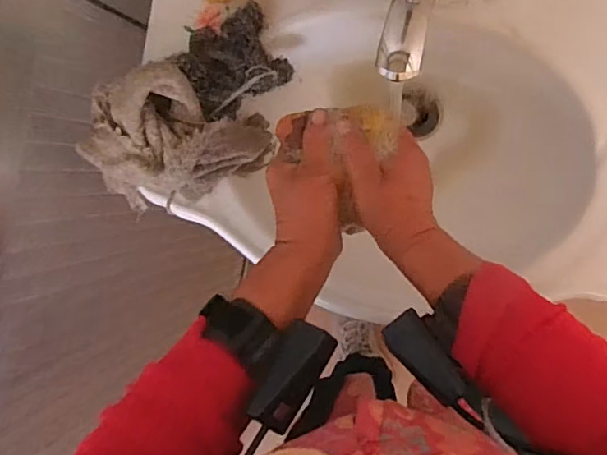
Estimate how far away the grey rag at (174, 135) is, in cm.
56.7
